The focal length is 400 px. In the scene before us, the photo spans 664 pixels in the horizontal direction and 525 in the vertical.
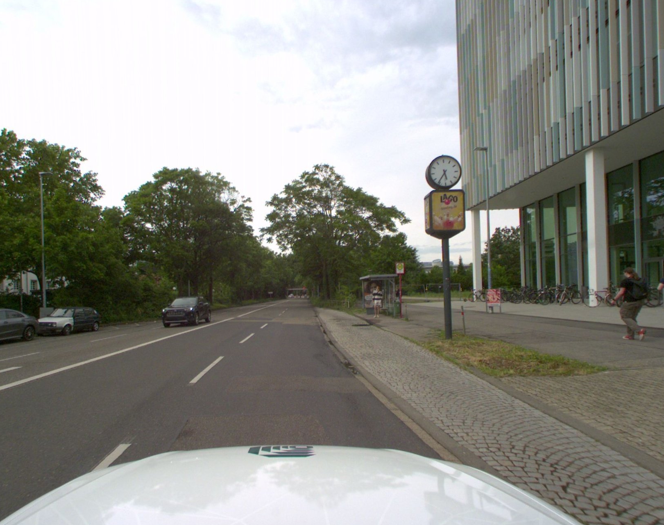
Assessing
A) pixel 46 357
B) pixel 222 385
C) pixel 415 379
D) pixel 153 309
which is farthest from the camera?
pixel 153 309

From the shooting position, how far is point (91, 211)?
91.3 feet

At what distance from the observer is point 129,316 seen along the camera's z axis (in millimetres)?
27050

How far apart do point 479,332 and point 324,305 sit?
3199cm

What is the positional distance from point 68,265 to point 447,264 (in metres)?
19.9

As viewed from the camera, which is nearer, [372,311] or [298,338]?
[298,338]

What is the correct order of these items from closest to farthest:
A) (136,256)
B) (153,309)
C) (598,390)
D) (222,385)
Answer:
(598,390) < (222,385) < (153,309) < (136,256)

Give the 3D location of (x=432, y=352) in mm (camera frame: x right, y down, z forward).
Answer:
(2433, 2221, 10208)

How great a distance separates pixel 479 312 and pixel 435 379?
1697 cm

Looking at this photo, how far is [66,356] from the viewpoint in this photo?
9.83 metres

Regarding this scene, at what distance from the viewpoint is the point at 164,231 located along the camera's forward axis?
38.8 meters

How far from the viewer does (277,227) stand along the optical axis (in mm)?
46896

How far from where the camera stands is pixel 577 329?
13.1 meters

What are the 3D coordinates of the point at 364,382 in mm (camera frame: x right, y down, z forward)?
(552, 2158, 7212)

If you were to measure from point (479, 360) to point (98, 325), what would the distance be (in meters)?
20.1

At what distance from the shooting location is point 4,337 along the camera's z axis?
1407cm

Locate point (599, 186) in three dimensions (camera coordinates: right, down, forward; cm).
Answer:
(1321, -368, 2265)

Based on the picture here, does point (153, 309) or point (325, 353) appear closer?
point (325, 353)

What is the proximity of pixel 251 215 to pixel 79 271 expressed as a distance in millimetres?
18129

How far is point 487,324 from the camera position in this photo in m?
16.4

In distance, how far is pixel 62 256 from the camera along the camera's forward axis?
2005cm

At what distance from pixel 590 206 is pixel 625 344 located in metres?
15.2

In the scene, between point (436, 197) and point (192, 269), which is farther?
point (192, 269)
